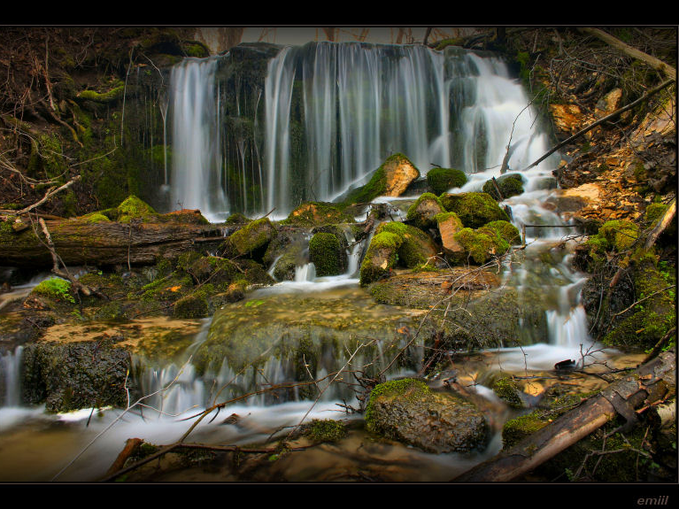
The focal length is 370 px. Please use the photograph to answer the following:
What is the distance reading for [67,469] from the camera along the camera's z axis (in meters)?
2.89

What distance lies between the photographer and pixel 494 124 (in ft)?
41.8

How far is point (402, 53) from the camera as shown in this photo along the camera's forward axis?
14160mm

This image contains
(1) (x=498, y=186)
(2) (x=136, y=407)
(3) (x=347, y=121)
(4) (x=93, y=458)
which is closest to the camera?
(4) (x=93, y=458)

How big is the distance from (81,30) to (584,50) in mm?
15262

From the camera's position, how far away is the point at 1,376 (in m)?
3.95

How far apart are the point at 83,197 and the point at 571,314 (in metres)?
13.2

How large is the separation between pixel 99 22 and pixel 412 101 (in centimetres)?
1305

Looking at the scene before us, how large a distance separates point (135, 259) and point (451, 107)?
38.3 ft

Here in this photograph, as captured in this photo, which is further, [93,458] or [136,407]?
[136,407]

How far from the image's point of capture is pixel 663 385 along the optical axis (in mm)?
2374

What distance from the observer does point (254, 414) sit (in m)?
3.60

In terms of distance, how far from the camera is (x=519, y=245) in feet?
23.1

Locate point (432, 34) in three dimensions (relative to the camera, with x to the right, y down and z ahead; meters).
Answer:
(1.99, -4.70, 8.01)

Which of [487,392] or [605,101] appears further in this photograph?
[605,101]

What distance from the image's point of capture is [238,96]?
13679 millimetres

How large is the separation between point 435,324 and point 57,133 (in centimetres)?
1334

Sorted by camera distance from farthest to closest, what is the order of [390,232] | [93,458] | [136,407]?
1. [390,232]
2. [136,407]
3. [93,458]

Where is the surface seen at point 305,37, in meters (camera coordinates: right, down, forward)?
(-0.41, -2.63, 4.52)

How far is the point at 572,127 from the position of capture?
11.5m

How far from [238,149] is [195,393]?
36.7 ft

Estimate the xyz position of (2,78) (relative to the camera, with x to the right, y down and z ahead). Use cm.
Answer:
(-983, -513, 1076)

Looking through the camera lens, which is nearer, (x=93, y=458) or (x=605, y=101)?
(x=93, y=458)
